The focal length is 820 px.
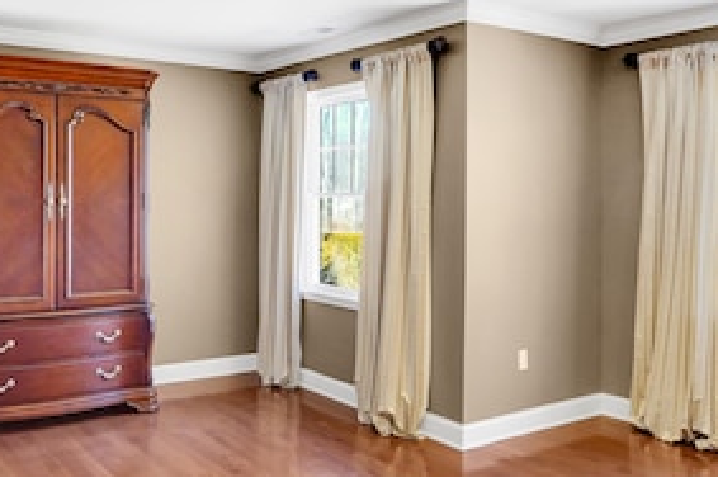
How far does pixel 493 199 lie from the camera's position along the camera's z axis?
4.51 m

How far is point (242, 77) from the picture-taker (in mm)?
6064

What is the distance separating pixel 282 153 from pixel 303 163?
0.20 m

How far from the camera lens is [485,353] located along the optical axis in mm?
4481

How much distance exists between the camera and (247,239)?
6.09 metres

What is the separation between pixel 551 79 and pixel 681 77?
678 millimetres

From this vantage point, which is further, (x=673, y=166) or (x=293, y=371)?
(x=293, y=371)

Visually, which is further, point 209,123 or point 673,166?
point 209,123

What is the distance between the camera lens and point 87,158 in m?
4.74

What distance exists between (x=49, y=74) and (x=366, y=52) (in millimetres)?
1885

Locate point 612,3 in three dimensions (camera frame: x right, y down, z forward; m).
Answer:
(1.31, -1.22, 4.45)

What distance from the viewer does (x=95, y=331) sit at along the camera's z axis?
4749 mm

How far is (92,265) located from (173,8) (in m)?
1.55

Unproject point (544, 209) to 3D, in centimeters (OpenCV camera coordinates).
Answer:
(106, -16, 480)

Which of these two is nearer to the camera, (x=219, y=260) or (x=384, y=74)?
(x=384, y=74)

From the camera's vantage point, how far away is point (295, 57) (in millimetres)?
5707

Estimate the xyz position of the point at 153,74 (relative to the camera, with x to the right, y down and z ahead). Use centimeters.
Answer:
(-125, -98, 492)

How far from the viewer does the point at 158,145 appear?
5.65m

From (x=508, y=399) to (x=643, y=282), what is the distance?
103 cm

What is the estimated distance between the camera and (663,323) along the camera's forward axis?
465 centimetres

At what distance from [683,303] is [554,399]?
911mm
